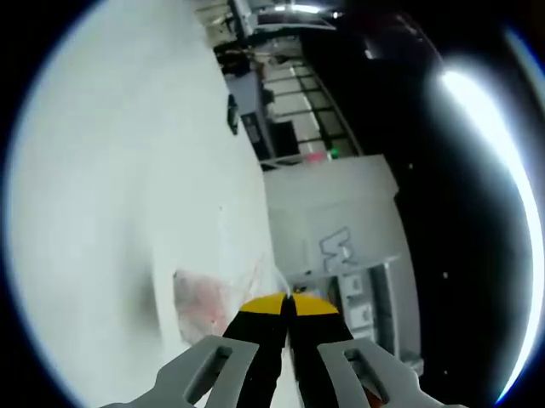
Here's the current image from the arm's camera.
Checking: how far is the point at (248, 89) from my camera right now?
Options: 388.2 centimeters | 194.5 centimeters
194.5 centimeters
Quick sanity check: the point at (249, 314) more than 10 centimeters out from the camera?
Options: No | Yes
No
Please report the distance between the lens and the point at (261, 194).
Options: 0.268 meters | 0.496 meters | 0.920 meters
0.920 meters
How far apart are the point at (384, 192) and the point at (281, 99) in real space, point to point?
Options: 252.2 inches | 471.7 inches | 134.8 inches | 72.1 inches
134.8 inches
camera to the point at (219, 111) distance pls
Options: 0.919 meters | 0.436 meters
0.436 meters
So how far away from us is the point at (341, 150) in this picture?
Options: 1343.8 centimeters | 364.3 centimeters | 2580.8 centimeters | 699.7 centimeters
364.3 centimeters
